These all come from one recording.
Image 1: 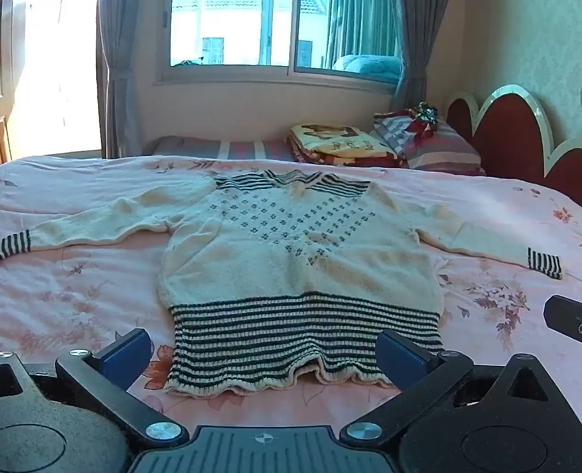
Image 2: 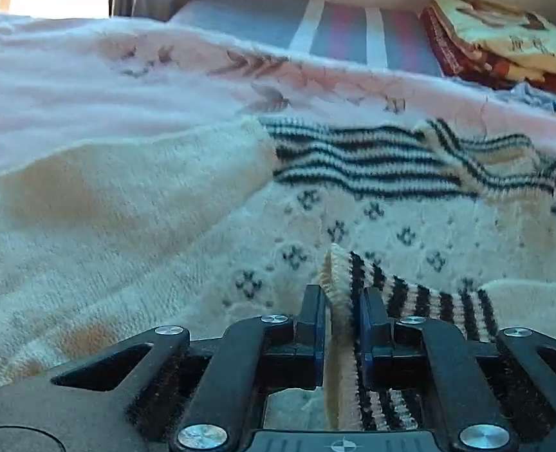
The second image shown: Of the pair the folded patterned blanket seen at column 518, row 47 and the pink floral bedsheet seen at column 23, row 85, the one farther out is the folded patterned blanket.
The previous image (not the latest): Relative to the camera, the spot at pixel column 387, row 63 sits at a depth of 2.38 metres.
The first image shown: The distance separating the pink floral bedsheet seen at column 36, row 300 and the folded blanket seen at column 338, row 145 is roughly 1.69 metres.
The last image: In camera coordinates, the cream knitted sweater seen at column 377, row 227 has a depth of 0.28 metres.
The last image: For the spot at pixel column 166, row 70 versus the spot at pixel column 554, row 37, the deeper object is the spot at pixel column 554, row 37.
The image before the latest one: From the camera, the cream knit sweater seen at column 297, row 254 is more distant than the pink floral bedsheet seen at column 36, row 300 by 0.19 metres.
